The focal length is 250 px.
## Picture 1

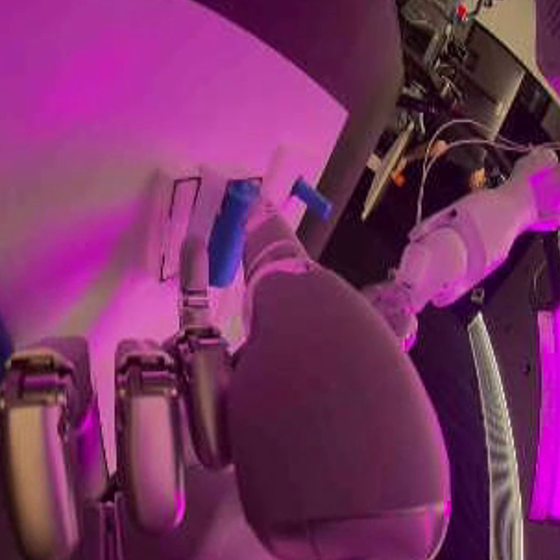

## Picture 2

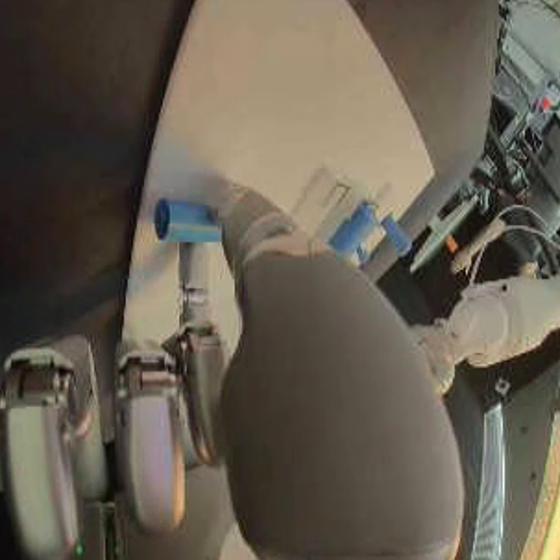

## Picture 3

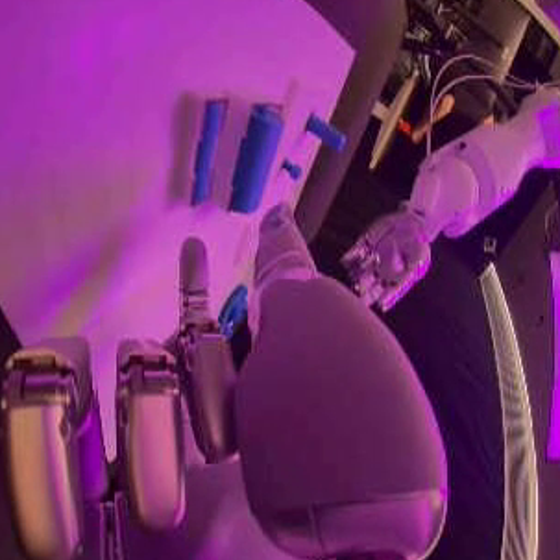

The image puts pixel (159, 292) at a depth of 18 centimetres.
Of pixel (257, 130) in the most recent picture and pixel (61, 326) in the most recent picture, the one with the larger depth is pixel (257, 130) in the most recent picture.
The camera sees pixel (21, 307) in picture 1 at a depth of 7 centimetres.
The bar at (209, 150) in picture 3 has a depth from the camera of 14 centimetres.
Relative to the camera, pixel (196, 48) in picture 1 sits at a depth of 9 centimetres.
